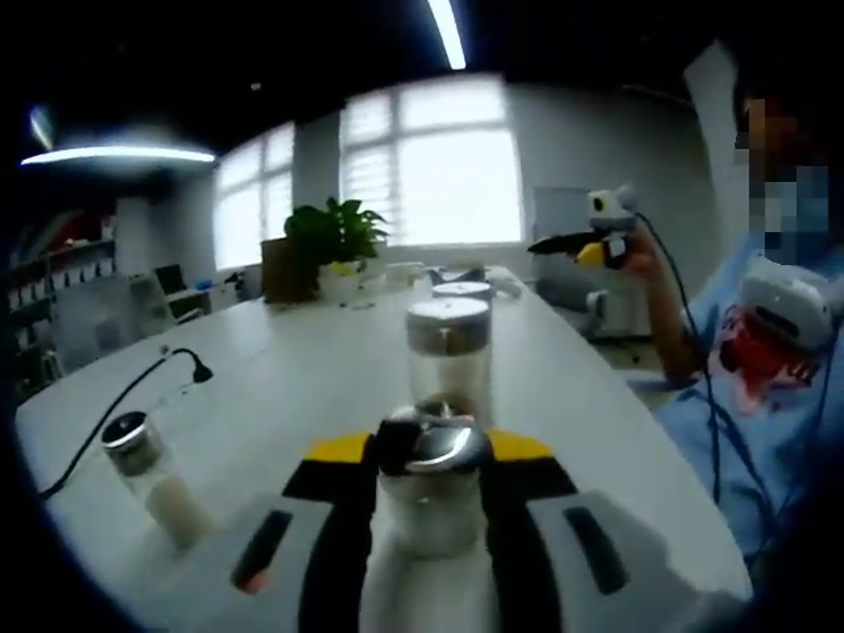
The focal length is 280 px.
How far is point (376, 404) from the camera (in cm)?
28.7
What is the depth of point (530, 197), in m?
2.191
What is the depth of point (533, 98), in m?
1.917
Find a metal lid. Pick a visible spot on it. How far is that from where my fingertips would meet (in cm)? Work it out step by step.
Where the fingertips would meet: at (424, 419), depth ≈ 12.4 cm
Metal lid: at (443, 326), depth ≈ 15.7 cm
Ahead = object depth - fingertip depth = 15.7 - 12.4 = 3.3 cm
Right of the fingertips ≈ 1.1 cm
Down from the fingertips ≈ -4.3 cm
Total distance = sqrt(ahead^2 + right^2 + down^2) = sqrt(3.3^2 + 1.1^2 + (-4.3)^2) = 5.5 cm
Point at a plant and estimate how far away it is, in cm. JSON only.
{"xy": [338, 234], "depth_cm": 88.7}
